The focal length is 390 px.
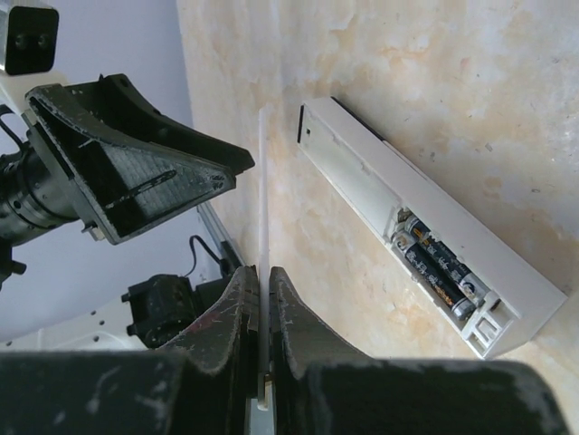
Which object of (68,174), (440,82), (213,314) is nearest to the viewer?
(213,314)

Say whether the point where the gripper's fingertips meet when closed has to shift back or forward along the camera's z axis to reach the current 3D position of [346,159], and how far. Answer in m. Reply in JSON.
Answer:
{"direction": "forward", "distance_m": 0.041}

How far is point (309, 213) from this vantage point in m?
0.30

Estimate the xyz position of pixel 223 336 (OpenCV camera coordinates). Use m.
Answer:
(-0.014, 0.025, 0.081)

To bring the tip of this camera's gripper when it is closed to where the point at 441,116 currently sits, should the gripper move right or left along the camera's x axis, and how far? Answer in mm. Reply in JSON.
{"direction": "right", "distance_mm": 70}

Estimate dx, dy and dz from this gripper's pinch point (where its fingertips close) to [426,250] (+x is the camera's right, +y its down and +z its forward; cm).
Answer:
(6.1, -0.9, 0.2)

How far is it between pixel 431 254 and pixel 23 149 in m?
0.27

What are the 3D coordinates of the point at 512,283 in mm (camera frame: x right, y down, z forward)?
(72, 21, 128)

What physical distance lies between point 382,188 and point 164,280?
397mm

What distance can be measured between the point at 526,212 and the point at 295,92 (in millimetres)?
181

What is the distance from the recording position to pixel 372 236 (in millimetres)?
226

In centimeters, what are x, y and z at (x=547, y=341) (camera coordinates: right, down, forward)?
(9.0, 4.3, 13.7)

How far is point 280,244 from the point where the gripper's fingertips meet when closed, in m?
0.23

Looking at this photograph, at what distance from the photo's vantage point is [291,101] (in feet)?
0.93

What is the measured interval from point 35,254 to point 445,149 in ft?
2.54

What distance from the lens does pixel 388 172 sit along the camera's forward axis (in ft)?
0.56

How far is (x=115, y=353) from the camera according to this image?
0.109 ft

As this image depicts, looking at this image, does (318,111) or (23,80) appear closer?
(318,111)

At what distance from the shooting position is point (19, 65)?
0.24 meters

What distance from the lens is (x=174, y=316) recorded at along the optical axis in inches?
18.37

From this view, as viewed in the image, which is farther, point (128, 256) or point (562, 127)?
point (128, 256)

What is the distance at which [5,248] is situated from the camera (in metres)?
0.30

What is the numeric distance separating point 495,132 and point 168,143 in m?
0.21

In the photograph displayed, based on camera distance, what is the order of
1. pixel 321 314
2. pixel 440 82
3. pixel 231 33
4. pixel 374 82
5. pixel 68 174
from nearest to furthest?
pixel 440 82, pixel 374 82, pixel 68 174, pixel 321 314, pixel 231 33

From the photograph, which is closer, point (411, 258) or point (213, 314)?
point (213, 314)

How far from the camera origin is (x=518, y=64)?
125mm

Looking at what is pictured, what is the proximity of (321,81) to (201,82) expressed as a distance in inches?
13.38
